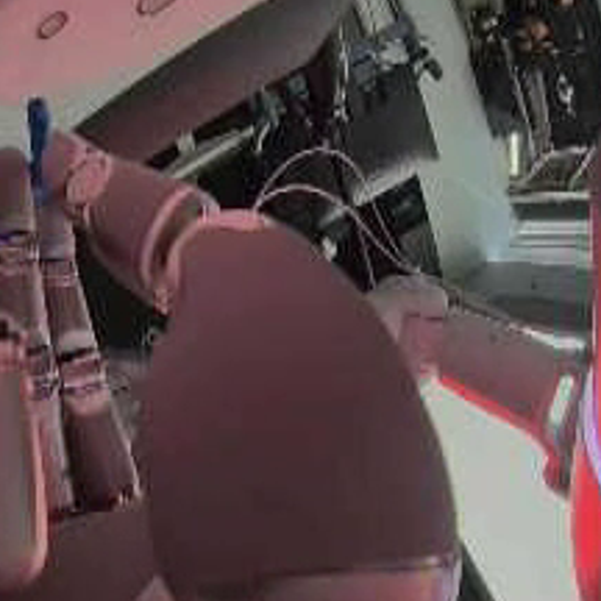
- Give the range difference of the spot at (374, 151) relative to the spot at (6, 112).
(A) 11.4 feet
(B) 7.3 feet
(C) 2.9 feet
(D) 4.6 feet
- D
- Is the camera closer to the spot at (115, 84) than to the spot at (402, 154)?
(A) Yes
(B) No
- A
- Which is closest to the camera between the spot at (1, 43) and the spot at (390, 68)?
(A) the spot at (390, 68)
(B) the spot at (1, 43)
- B
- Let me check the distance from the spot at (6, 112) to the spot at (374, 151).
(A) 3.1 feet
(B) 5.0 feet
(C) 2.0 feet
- B
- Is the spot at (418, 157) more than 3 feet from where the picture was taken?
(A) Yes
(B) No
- A
